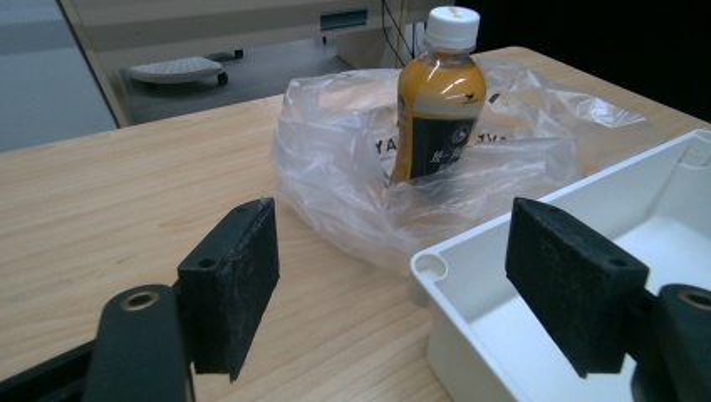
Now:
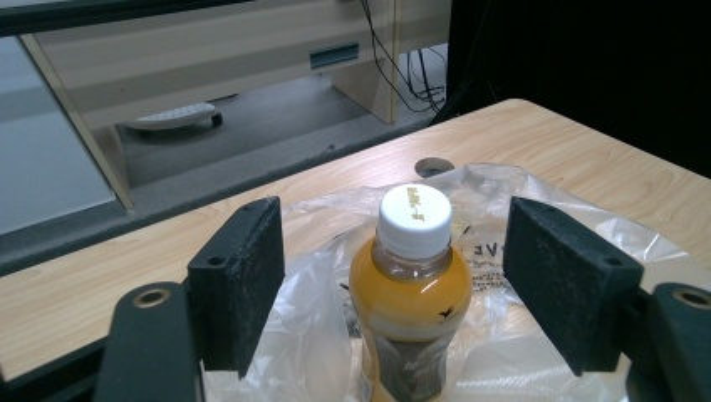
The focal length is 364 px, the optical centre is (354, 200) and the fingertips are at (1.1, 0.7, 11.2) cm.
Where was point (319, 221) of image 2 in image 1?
[357, 92]
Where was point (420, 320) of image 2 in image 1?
[450, 98]
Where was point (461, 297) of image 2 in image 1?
[480, 90]
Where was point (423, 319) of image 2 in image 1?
[452, 97]
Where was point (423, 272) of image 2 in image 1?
[455, 65]
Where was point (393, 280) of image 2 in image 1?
[434, 70]
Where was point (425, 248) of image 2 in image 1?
[461, 39]
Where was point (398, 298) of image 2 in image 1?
[437, 82]
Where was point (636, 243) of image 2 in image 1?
[608, 115]
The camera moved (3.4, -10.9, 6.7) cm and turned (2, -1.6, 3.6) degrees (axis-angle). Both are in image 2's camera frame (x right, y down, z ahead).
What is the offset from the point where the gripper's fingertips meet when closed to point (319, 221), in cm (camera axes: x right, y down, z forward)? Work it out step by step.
Same point in image 1: (357, 92)
Lens distortion: small
Without the rotation = (357, 92) rotated by (-2, 1.6, -3.6) degrees = (361, 105)
Shift in y = 105 − 221 = -116 px
Pixels from centre = 105 − 200 = -95 px
Depth = (focal length × move down − pixels from centre × move ahead) ÷ shift = (364 × (-10.9) − (-95) × 6.7) ÷ (-116) = (-3967.6 − (-636.5)) ÷ (-116) = -3331.1 ÷ (-116) = 28.7 cm
Right of the camera = (x − centre x) × depth ÷ focal length = (319 − 354) × 28.7 ÷ 364 = -2.8 cm
Down from the camera = (y − centre y) × depth ÷ focal length = (221 − 200) × 28.7 ÷ 364 = 1.7 cm
Offset = (right, down, depth) − fingertips = (-2.8, 1.7, 28.7) − (1.1, 0.7, 11.2) = (-3.9, 1.0, 17.5) cm
Would the fingertips close on that exact spot? no
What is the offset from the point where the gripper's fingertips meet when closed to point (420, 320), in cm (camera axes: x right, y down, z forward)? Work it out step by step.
Same point in image 1: (450, 98)
Lens distortion: small
Without the rotation = (450, 98) rotated by (-2, 1.6, -3.6) degrees = (454, 105)
Shift in y = 105 − 320 = -215 px
Pixels from centre = 105 − 200 = -95 px
Depth = (focal length × move down − pixels from centre × move ahead) ÷ shift = (364 × (-10.9) − (-95) × 6.7) ÷ (-215) = (-3967.6 − (-636.5)) ÷ (-215) = -3331.1 ÷ (-215) = 15.5 cm
Right of the camera = (x − centre x) × depth ÷ focal length = (420 − 354) × 15.5 ÷ 364 = 2.8 cm
Down from the camera = (y − centre y) × depth ÷ focal length = (320 − 200) × 15.5 ÷ 364 = 5.1 cm
Offset = (right, down, depth) − fingertips = (2.8, 5.1, 15.5) − (1.1, 0.7, 11.2) = (1.7, 4.4, 4.3) cm
Would the fingertips close on that exact spot? no
